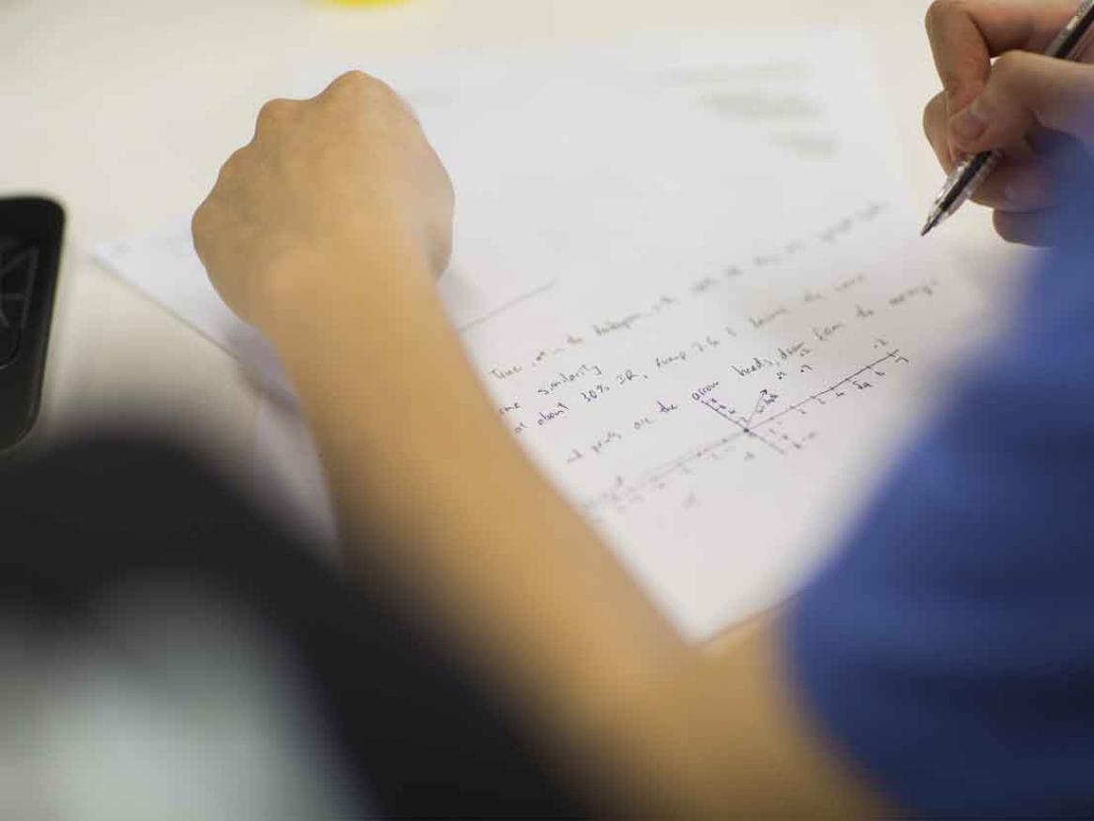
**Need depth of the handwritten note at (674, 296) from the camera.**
Approximately 22.8 inches

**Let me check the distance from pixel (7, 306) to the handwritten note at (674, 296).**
Approximately 8.4 inches

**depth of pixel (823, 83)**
Approximately 26.2 inches

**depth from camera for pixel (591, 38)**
Approximately 27.1 inches

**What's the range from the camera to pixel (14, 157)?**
Approximately 25.2 inches

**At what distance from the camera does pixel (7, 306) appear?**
Approximately 22.3 inches

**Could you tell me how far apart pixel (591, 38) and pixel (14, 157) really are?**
Approximately 8.6 inches

